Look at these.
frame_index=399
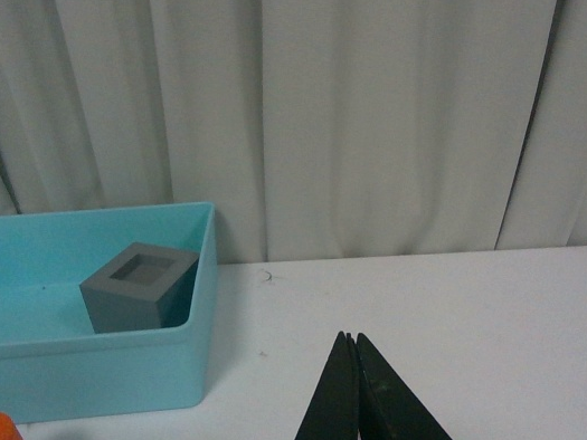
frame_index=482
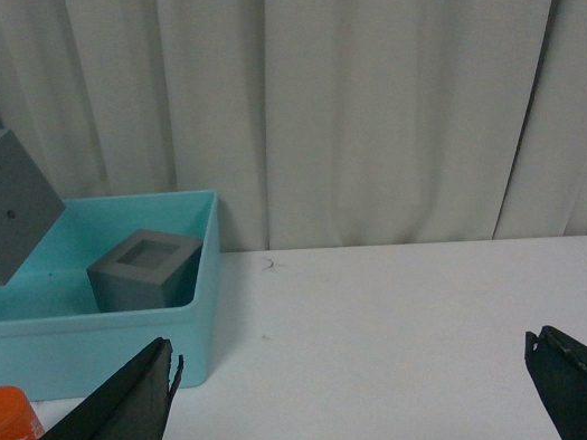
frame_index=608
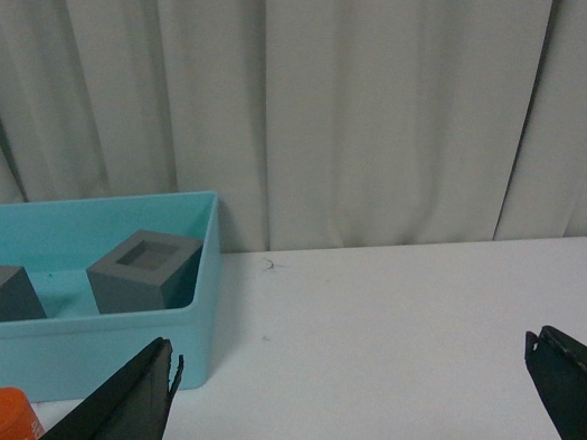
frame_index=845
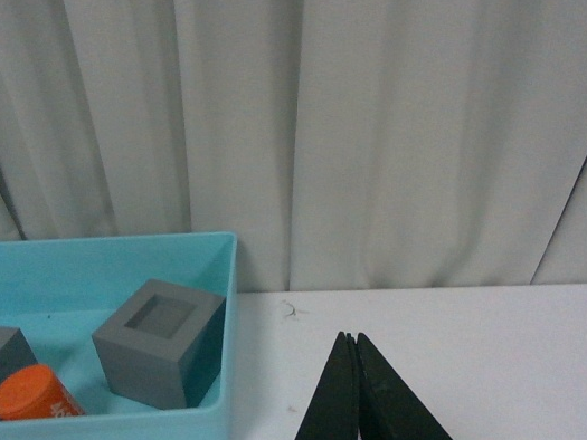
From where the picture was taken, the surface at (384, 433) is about 3 inches away.
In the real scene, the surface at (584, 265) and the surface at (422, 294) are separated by 8 inches, point to point.
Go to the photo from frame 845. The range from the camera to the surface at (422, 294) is 22 inches.
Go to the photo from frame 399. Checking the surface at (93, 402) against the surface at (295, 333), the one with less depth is the surface at (93, 402).
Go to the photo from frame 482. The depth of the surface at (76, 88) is 20 inches.
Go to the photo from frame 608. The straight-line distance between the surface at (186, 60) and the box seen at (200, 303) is 10 inches.
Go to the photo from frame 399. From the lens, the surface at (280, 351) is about 18 inches away.
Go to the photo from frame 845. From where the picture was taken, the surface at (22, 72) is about 16 inches away.
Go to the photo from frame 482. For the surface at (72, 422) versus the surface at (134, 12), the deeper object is the surface at (134, 12).
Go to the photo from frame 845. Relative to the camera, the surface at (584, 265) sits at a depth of 22 inches.
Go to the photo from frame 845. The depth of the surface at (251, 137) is 18 inches.
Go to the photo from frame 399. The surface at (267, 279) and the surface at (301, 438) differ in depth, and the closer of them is the surface at (301, 438).
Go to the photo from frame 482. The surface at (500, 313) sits 20 inches from the camera.
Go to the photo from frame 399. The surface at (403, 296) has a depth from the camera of 21 inches.
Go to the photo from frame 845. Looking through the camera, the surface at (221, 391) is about 12 inches away.
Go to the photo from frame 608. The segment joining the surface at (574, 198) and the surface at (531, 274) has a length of 5 inches.
